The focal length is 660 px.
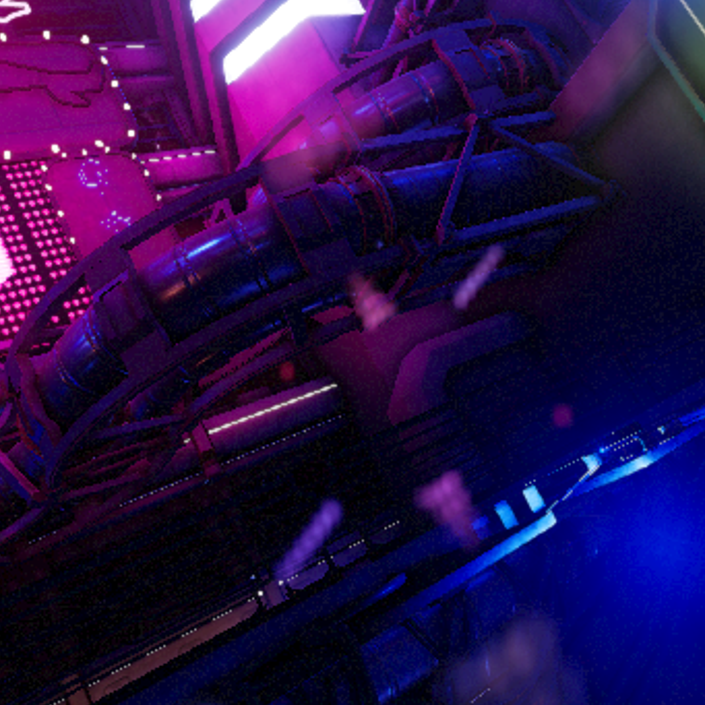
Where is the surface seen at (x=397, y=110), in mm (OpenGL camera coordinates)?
(944, 4651, -13143)

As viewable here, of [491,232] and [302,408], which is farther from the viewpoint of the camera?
[302,408]

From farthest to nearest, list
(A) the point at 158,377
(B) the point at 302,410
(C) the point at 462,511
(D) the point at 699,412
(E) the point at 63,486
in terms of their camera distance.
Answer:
(B) the point at 302,410 > (E) the point at 63,486 > (A) the point at 158,377 > (C) the point at 462,511 > (D) the point at 699,412

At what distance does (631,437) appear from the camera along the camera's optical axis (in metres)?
4.96

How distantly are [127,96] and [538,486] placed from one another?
73.6ft

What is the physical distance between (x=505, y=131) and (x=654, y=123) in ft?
8.53

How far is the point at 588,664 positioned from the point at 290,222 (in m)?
10.2

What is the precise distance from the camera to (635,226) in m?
12.3

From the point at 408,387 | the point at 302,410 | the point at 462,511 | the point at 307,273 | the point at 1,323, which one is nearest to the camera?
the point at 462,511

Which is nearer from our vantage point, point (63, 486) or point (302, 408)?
point (63, 486)

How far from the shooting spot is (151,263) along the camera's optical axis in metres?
10.1

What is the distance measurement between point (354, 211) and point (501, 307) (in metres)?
7.03

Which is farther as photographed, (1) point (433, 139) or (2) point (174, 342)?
(1) point (433, 139)

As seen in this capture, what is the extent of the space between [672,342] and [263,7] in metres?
16.3

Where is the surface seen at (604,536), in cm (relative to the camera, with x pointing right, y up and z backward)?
(369, -270, -922)

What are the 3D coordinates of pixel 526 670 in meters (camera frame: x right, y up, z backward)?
(2.42, -4.43, -8.74)

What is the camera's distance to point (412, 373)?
1408 cm

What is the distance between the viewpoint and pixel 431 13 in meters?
16.9

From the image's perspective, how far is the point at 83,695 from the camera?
15.4m

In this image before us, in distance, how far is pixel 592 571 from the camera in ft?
33.0

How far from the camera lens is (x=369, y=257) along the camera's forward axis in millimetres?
9744

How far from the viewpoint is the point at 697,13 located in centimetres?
970

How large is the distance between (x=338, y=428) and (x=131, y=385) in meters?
12.2
